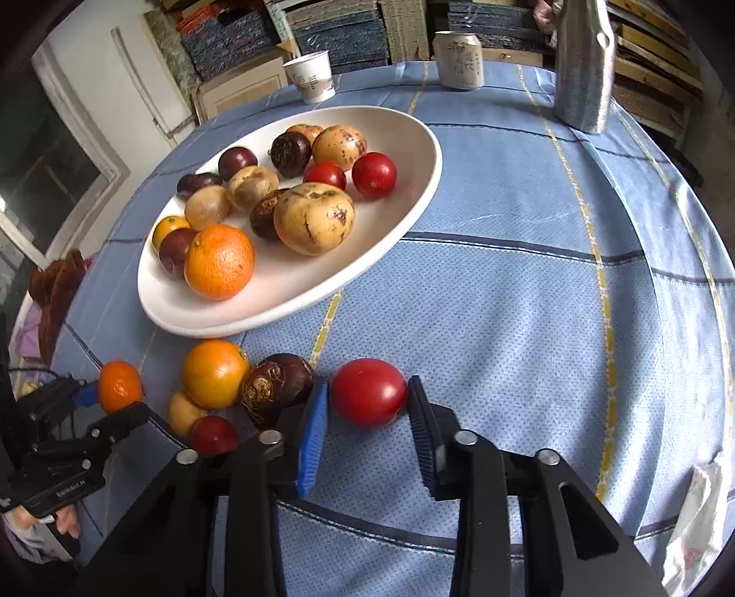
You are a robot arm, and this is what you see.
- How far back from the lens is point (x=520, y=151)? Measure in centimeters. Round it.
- 20 centimeters.
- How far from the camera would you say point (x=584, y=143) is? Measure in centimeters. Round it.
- 18 centimeters.
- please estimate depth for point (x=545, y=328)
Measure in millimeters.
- 125 millimeters.
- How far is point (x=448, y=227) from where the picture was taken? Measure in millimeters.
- 169 millimeters.
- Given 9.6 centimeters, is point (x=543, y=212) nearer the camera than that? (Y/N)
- N.
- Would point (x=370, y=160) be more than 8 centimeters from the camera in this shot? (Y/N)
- Y.
